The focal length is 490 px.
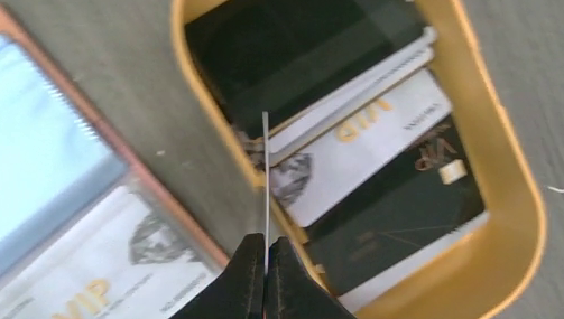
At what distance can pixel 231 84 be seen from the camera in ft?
0.625

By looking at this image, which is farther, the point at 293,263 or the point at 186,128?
the point at 186,128

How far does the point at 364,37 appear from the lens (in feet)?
0.656

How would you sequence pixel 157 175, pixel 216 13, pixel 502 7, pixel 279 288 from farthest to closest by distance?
pixel 502 7 → pixel 157 175 → pixel 216 13 → pixel 279 288

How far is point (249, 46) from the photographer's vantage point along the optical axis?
19.2 centimetres

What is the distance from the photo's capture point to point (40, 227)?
0.195 m

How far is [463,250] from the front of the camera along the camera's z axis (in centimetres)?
23.8

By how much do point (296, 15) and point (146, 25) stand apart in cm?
6.2

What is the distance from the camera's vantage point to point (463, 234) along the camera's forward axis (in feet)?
0.775

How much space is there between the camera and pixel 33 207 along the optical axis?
7.60 inches

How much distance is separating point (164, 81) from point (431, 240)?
142 millimetres

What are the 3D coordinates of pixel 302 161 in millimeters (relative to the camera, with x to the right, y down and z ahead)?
(8, 1, 203)

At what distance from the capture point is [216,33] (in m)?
0.189

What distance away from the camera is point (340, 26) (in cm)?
19.8

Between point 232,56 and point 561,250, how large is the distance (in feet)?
0.693

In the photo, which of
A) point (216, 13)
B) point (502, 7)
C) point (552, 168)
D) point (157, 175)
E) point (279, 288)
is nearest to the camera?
point (279, 288)

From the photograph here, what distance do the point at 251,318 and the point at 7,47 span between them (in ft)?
0.519

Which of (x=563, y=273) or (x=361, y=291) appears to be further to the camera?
(x=563, y=273)

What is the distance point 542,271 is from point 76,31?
26.4cm

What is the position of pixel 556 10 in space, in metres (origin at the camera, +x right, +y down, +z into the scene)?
(0.136, -0.073, 0.244)

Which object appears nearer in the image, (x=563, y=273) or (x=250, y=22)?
(x=250, y=22)

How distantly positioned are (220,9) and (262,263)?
0.111 metres

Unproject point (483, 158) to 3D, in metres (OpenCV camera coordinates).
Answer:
(0.092, 0.000, 0.222)
